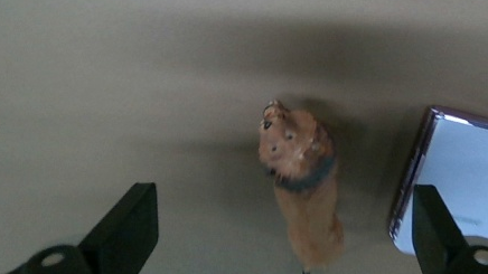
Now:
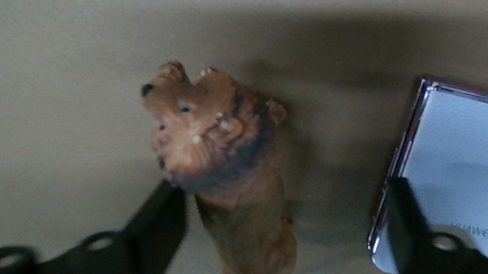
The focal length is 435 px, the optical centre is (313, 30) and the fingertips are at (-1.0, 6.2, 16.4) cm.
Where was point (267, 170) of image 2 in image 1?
[332, 175]
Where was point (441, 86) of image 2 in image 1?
[446, 115]
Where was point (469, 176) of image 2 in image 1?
[466, 181]
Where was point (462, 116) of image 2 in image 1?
[462, 137]
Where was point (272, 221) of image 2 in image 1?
[330, 211]
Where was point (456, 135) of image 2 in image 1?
[457, 151]
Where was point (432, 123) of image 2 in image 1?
[440, 142]
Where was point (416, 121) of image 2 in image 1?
[428, 140]
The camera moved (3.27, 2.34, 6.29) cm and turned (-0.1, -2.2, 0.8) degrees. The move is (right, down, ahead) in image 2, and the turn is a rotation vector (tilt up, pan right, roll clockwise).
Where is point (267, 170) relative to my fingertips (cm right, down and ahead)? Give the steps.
In image 1: (332, 175)
Lens distortion: small
Without the rotation = (332, 175) rotated by (0.1, 2.2, -0.8) degrees = (351, 174)
Disparity in x = 351 - 267 = 84 px
Pixels from centre = 351 - 313 = 38 px
Depth = (focal length * move right - pixels from centre * move ahead) / disparity = (435 * 3.27 - 38 * 6.29) / 84 = (1422.45 - 239.02) / 84 = 1183.43 / 84 = 14.1 cm
Right of the camera = (x - centre x) * depth / focal length = (267 - 313) * 14.1 / 435 = -1.5 cm
Down from the camera = (y - centre y) * depth / focal length = (170 - 30) * 14.1 / 435 = 4.5 cm
Offset = (right, down, depth) - fingertips = (-1.5, 4.5, 14.1) - (-1.0, 6.2, 16.4) = (-0.5, -1.7, -2.3) cm
Would the fingertips close on that exact spot? no
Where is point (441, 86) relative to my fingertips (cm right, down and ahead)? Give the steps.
In image 1: (446, 115)
Lens distortion: small
Without the rotation = (446, 115) rotated by (0.1, 2.2, -0.8) degrees = (466, 113)
Disparity in y = 113 - 86 = 27 px
Pixels from centre = 113 - 30 = 83 px
Depth = (focal length * move down - pixels from centre * move ahead) / disparity = (435 * 2.34 - 83 * 6.29) / 27 = (1017.9 - 522.07) / 27 = 495.83 / 27 = 18.4 cm
Right of the camera = (x - centre x) * depth / focal length = (441 - 313) * 18.4 / 435 = 5.4 cm
Down from the camera = (y - centre y) * depth / focal length = (86 - 30) * 18.4 / 435 = 2.4 cm
Offset = (right, down, depth) - fingertips = (5.4, 2.4, 18.4) - (-1.0, 6.2, 16.4) = (6.4, -3.8, 2.0) cm
Would the fingertips close on that exact spot? no
